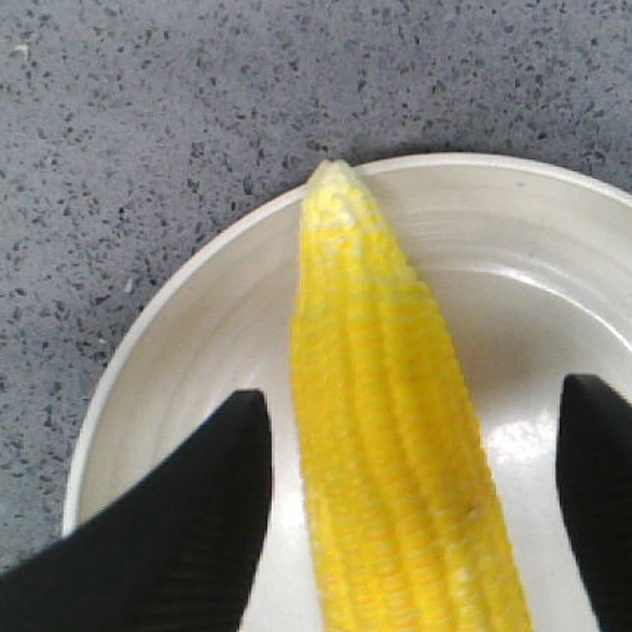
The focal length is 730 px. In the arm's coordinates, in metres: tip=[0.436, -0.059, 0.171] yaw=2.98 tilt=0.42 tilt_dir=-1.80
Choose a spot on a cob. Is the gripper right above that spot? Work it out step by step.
Cob: pixel (409, 542)
Spot straight below the gripper: (406, 392)
Offset right in the picture ≈ 0.001 m
Offset up in the picture ≈ -0.028 m
Picture right, in the arm's axes = (cos(yaw), sin(yaw)) = (cos(2.98), sin(2.98)) = (-0.987, 0.161)
Picture up, in the arm's axes = (-sin(yaw), cos(yaw)) = (-0.161, -0.987)
Move = offset right × picture right + offset up × picture up = 0.001 × (-0.987, 0.161) + (-0.028) × (-0.161, -0.987) = (0.004, 0.028) m
New position = tip + move = (0.436, -0.059) + (0.004, 0.028) = (0.440, -0.031) m
Distance to move = √(0.004² + 0.028²) = 0.028 m
Lined up (within 0.02 m)? 0.028 ≥ 0.02, so no
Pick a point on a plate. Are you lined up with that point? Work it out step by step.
Plate: pixel (557, 276)
Spot straight below the gripper: (406, 392)
Offset right in the picture ≈ 0.043 m
Offset up in the picture ≈ 0.025 m
Picture right, in the arm's axes = (cos(yaw), sin(yaw)) = (cos(2.98), sin(2.98)) = (-0.987, 0.161)
Picture up, in the arm's axes = (-sin(yaw), cos(yaw)) = (-0.161, -0.987)
Move = offset right × picture right + offset up × picture up = 0.043 × (-0.987, 0.161) + 0.025 × (-0.161, -0.987) = (-0.046, -0.018) m
New position = tip + move = (0.436, -0.059) + (-0.046, -0.018) = (0.390, -0.077) m
Distance to move = √((-0.046)² + (-0.018)²) = 0.049 m
Lined up (within 0.02 m)? 0.049 ≥ 0.02, so no
